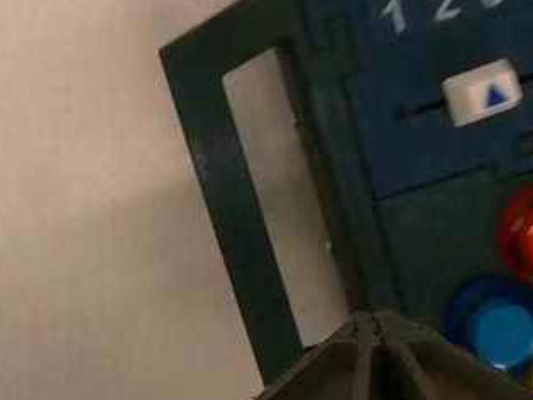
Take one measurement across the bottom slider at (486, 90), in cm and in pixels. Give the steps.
Actual span ≈ 2.0 cm
Endpoints: (449, 104), (518, 80)
Span in the image = √((518 - 449)² + (104 - 80)²) = 73 px
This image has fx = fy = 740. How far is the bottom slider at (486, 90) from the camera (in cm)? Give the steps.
Distance = focal length × actual span / span in the image = 740 × 2.0 / 73 = 20.3 cm
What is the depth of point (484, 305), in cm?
22.0
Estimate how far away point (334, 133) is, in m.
0.213
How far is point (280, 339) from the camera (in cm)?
22.2
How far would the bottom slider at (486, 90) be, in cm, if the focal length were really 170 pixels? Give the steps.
Distance = focal length × actual span / span in the image = 170 × 2.0 / 73 = 4.7 cm
